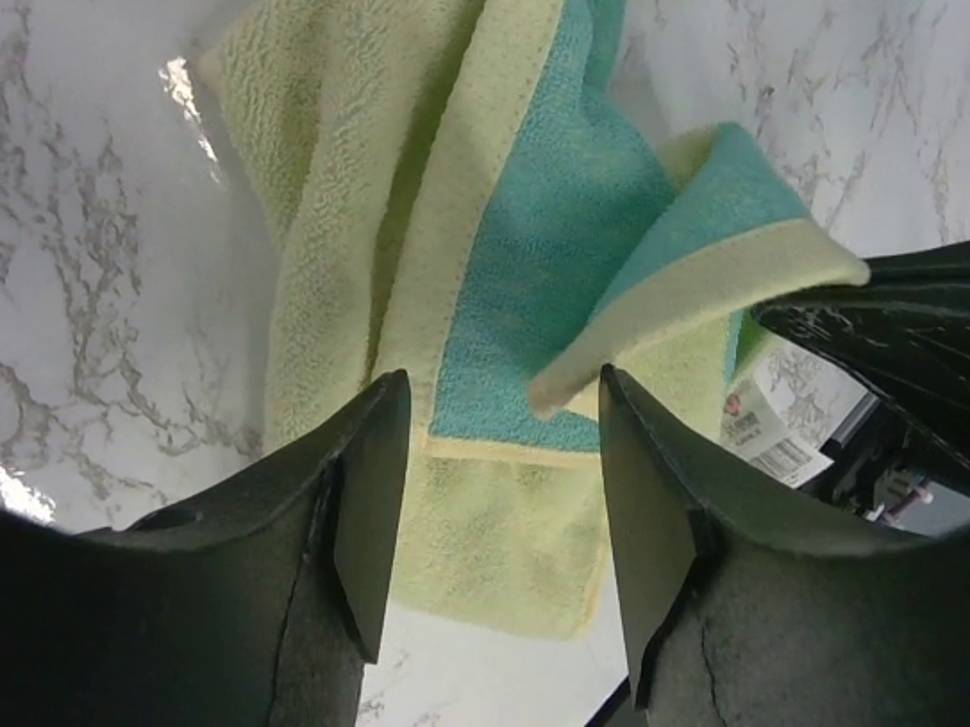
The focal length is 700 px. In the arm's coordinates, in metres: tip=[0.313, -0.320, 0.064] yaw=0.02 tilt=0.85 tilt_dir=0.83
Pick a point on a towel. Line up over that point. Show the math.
Towel: at (481, 231)
Where the gripper would land: (434, 353)
Gap right in the picture ≈ 0.012 m
Gap up in the picture ≈ 0.030 m
Picture right, in the arm's axes = (cos(yaw), sin(yaw)) = (cos(0.02), sin(0.02)) = (1.000, 0.020)
Picture up, in the arm's axes = (-sin(yaw), cos(yaw)) = (-0.020, 1.000)
Move = gap right * picture right + gap up * picture up = 0.012 * (1.000, 0.020) + 0.030 * (-0.020, 1.000) = (0.011, 0.030) m
Target = tip + move = (0.313, -0.320) + (0.011, 0.030) = (0.324, -0.290) m
Distance to move = sqrt(0.011^2 + 0.030^2) = 0.032 m
Lined up to begin with (within 0.02 m)? 0.032 >= 0.02, so no
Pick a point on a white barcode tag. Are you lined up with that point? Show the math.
White barcode tag: at (754, 433)
Where the gripper would land: (434, 353)
Gap right in the picture ≈ 0.206 m
Gap up in the picture ≈ -0.104 m
Picture right, in the arm's axes = (cos(yaw), sin(yaw)) = (cos(0.02), sin(0.02)) = (1.000, 0.020)
Picture up, in the arm's axes = (-sin(yaw), cos(yaw)) = (-0.020, 1.000)
Move = gap right * picture right + gap up * picture up = 0.206 * (1.000, 0.020) + (-0.104) * (-0.020, 1.000) = (0.208, -0.100) m
Target = tip + move = (0.313, -0.320) + (0.208, -0.100) = (0.521, -0.420) m
Distance to move = sqrt(0.208^2 + (-0.100)^2) = 0.231 m
Lined up (within 0.02 m)? 0.231 >= 0.02, so no
